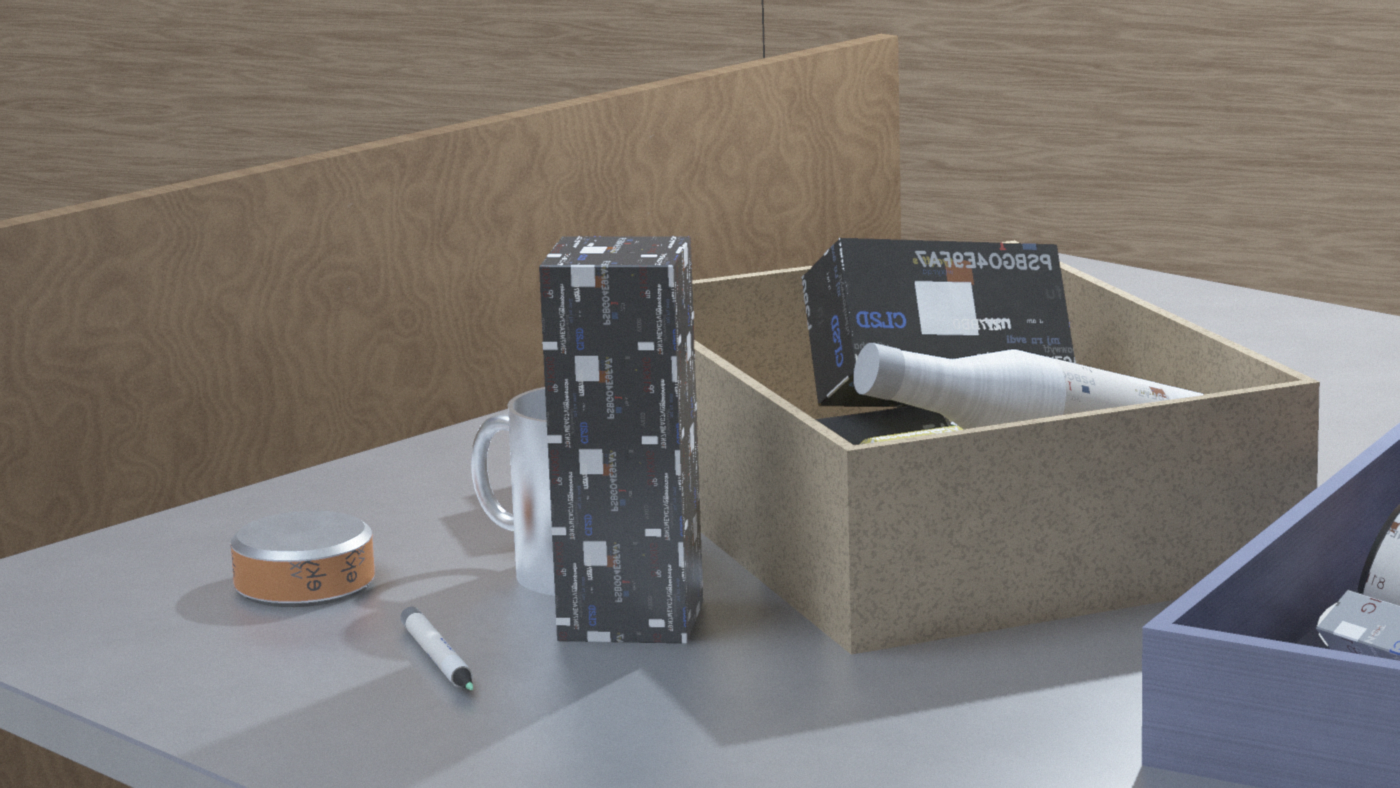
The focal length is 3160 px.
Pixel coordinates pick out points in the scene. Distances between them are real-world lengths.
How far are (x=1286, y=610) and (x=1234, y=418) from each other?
136 millimetres

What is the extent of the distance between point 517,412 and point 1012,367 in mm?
294

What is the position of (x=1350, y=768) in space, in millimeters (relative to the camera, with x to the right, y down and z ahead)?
(319, 184, 1550)

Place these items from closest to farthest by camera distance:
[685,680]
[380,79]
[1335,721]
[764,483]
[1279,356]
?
[1335,721]
[685,680]
[764,483]
[1279,356]
[380,79]

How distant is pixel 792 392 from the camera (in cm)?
216.1

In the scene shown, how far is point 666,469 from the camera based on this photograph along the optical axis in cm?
177.1

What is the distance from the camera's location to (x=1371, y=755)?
154.2 centimetres

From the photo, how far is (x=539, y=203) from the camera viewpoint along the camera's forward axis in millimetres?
2488

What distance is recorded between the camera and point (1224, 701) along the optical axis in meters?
1.58

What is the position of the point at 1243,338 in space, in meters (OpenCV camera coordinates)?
(0.411, -0.042, 2.386)

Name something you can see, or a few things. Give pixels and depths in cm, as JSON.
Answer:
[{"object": "can", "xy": [302, 558], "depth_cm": 186.8}, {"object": "box", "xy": [622, 437], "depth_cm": 176.9}]

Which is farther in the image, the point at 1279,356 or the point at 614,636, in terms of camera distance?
the point at 1279,356

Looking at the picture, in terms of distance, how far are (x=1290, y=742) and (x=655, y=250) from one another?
0.46m

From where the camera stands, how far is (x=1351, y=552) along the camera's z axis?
1826 millimetres

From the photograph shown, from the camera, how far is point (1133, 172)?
4486 millimetres

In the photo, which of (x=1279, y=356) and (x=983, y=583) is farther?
(x=1279, y=356)

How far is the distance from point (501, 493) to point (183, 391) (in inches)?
12.50

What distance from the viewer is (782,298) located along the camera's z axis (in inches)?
84.27
